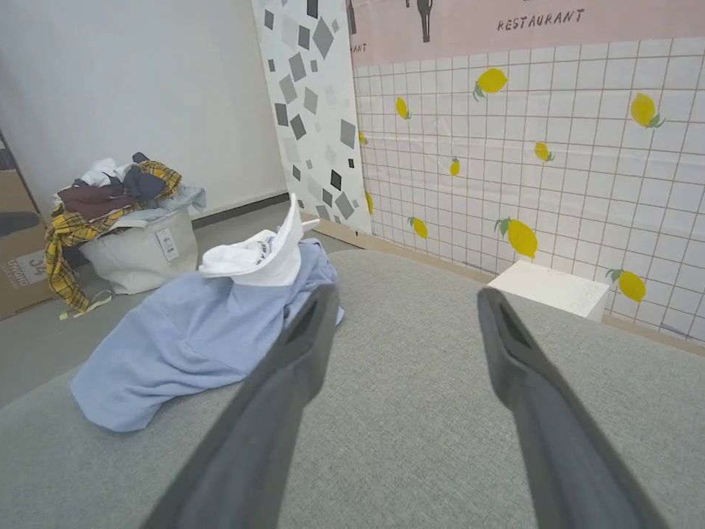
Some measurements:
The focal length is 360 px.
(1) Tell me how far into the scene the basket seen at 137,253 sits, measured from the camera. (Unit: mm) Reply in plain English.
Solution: The camera is separated from the basket seen at 137,253 by 1327mm.
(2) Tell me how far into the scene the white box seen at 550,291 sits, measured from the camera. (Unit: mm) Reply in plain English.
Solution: The camera is separated from the white box seen at 550,291 by 756mm.
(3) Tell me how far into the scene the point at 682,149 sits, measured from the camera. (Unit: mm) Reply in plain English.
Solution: The camera is separated from the point at 682,149 by 558mm.
